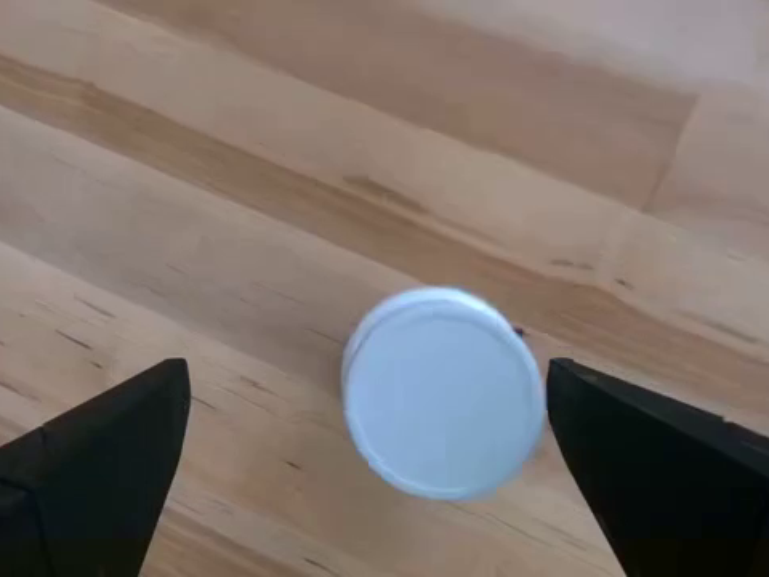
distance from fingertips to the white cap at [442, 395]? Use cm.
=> 2.1cm
